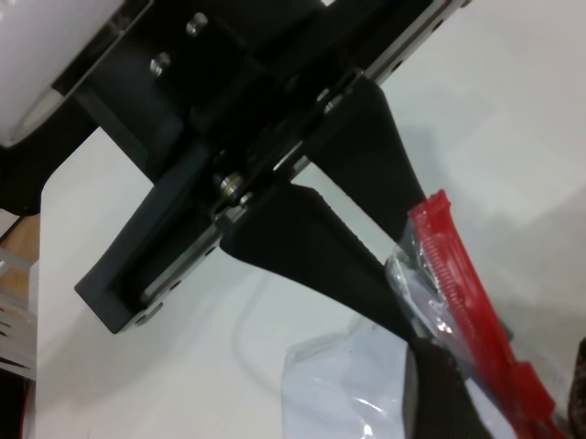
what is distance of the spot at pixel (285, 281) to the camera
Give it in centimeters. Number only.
34.5
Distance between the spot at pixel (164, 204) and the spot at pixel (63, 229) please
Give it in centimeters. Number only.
49.3
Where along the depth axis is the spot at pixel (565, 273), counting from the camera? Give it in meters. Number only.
0.243
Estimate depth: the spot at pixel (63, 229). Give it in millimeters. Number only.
584
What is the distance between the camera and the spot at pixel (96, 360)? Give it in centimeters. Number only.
43.1
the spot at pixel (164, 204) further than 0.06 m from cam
Yes
